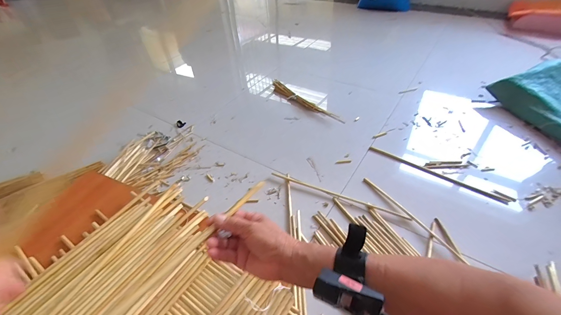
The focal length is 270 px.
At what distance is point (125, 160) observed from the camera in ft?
3.634

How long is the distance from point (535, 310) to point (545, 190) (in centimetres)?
110.6

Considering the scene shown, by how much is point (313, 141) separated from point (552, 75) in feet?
4.547

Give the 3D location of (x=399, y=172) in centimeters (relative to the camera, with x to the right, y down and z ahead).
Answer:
(48.3, 6.0, 110.8)

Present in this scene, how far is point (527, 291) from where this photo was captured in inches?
10.32

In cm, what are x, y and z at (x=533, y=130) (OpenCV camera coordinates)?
(122.6, -13.2, 132.3)

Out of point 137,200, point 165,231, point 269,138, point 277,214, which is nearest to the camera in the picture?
point 165,231

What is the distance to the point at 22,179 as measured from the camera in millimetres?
1087

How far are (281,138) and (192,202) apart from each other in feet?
1.722

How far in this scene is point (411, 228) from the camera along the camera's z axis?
902 mm

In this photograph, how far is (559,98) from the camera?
1.429m

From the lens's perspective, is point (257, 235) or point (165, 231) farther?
point (165, 231)

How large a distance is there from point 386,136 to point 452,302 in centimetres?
102.9

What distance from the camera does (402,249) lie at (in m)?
0.844

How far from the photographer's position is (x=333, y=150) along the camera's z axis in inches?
47.57

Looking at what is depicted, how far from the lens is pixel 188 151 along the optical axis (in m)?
1.196

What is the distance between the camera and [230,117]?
1.375m

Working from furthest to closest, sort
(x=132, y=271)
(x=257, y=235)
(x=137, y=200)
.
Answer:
(x=137, y=200)
(x=132, y=271)
(x=257, y=235)

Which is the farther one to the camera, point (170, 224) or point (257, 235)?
point (170, 224)

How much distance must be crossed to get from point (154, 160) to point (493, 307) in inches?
46.26

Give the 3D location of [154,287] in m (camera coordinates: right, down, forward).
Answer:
(-0.253, 0.262, 0.549)

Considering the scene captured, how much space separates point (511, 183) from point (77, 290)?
4.617 ft

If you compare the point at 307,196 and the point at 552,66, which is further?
the point at 552,66
